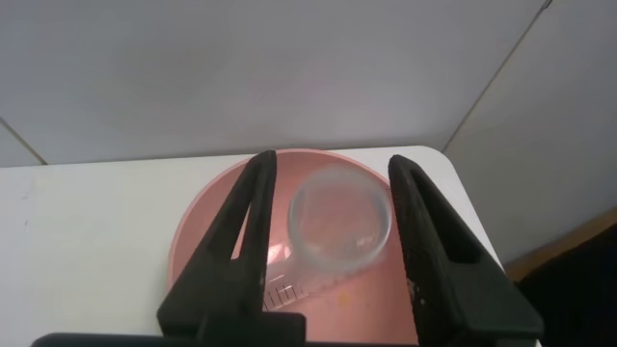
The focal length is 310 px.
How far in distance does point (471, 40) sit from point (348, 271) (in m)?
0.20

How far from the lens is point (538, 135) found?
0.32 m

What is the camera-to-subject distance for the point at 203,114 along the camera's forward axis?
259 millimetres

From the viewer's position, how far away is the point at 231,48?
0.21 meters

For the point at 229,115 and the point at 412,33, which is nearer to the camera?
the point at 412,33

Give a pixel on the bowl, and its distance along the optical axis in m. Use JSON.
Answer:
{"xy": [194, 223], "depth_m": 0.186}

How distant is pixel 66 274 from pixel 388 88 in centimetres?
29.0

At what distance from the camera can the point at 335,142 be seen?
31.7cm

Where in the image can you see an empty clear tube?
(340, 224)

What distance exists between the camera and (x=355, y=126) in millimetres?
302

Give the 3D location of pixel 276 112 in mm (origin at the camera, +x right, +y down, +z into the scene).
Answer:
(-26, -56, 270)

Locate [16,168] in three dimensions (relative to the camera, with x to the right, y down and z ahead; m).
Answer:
(-0.257, -0.008, 0.275)

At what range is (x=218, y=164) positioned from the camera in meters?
0.30

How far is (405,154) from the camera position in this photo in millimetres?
326

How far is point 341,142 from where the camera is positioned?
12.53 inches

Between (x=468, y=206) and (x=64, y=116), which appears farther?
(x=468, y=206)

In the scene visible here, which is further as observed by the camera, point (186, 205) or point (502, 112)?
point (502, 112)

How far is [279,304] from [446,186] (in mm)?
198

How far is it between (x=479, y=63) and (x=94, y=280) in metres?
0.35
